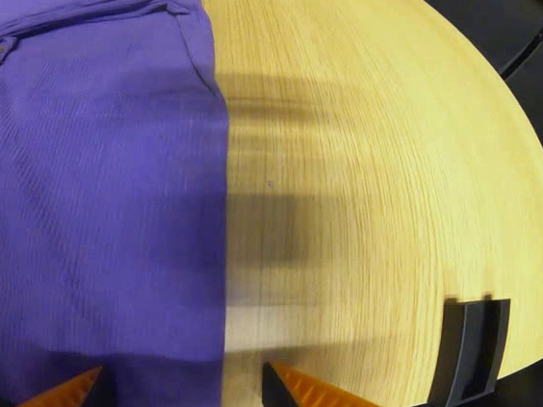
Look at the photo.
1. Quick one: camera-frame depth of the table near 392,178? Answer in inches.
It's roughly 7.2 in from the lens.
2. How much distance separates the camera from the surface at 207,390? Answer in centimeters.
Its depth is about 11.8 cm.
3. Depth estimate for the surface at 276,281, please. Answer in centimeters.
14.4 cm.
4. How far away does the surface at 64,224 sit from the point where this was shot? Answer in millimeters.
Close to 127 mm.
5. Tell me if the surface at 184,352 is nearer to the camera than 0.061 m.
no
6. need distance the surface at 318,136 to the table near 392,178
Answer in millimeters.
Roughly 54 mm.
